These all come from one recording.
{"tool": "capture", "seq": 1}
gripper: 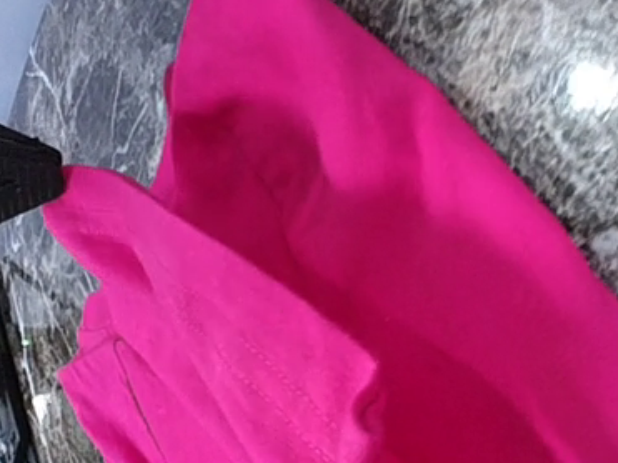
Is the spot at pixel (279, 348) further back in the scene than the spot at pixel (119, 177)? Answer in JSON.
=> {"result": false}
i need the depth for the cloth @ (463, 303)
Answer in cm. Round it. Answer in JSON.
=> {"result_cm": 13}
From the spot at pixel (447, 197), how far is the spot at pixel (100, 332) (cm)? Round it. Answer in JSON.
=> {"result_cm": 20}
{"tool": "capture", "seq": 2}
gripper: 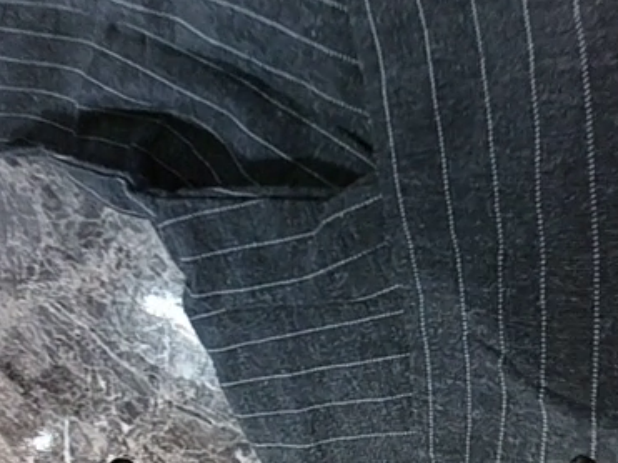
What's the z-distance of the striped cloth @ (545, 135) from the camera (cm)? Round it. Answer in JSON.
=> {"result_cm": 11}
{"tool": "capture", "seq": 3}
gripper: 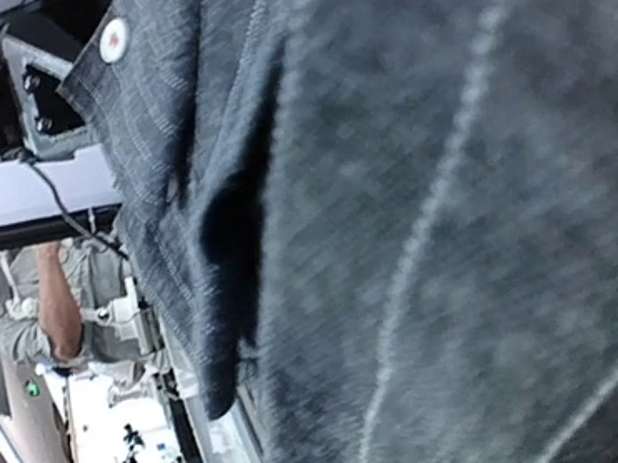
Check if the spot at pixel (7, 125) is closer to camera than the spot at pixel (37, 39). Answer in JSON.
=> {"result": false}
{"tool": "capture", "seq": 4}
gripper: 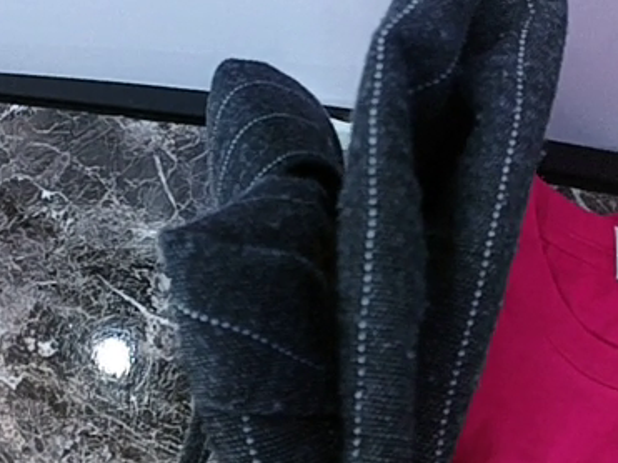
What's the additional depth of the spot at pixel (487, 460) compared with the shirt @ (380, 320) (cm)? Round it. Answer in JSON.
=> {"result_cm": 19}
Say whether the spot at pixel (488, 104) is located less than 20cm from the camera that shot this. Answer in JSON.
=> {"result": true}
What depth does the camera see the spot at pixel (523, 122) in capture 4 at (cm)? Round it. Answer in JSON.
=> {"result_cm": 7}
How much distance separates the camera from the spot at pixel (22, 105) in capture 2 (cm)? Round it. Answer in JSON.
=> {"result_cm": 20}
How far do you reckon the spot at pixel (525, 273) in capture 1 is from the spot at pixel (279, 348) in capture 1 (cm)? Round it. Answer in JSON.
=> {"result_cm": 6}
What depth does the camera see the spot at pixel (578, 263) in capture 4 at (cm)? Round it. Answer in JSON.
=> {"result_cm": 28}
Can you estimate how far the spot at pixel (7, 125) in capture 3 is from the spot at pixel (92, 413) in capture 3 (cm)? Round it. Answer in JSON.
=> {"result_cm": 405}
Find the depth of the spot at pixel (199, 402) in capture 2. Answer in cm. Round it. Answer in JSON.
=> {"result_cm": 20}
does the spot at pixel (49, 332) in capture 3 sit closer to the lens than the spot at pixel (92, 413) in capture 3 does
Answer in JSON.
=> {"result": true}
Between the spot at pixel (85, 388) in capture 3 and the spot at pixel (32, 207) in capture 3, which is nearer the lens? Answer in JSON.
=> {"result": "spot at pixel (32, 207) in capture 3"}
